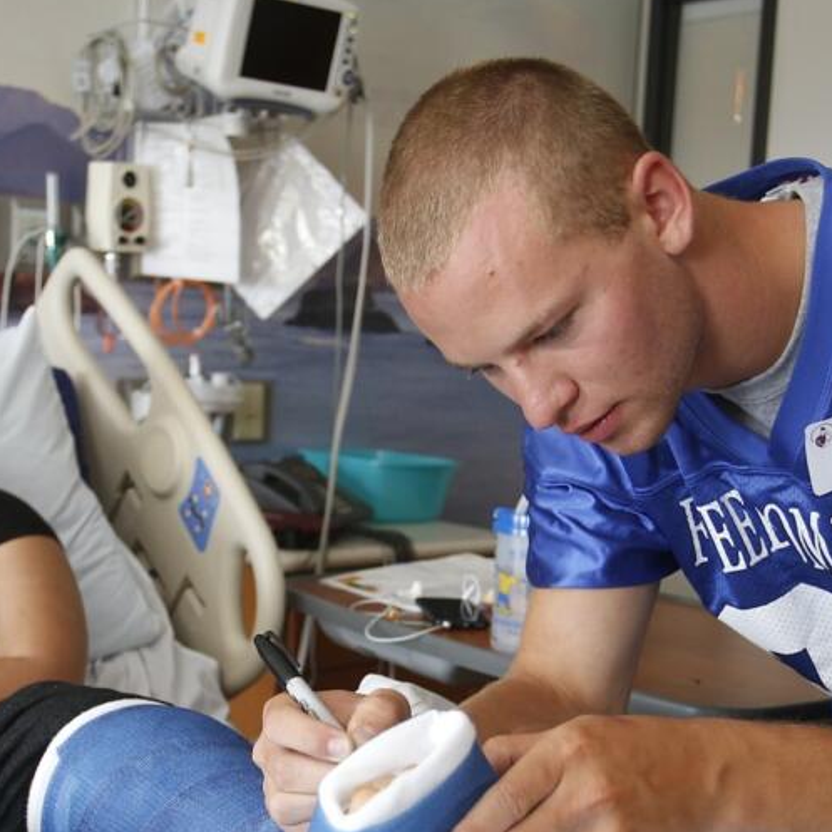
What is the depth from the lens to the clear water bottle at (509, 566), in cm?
193.6
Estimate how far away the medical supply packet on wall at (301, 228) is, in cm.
291.4
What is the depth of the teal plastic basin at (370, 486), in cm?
297.7
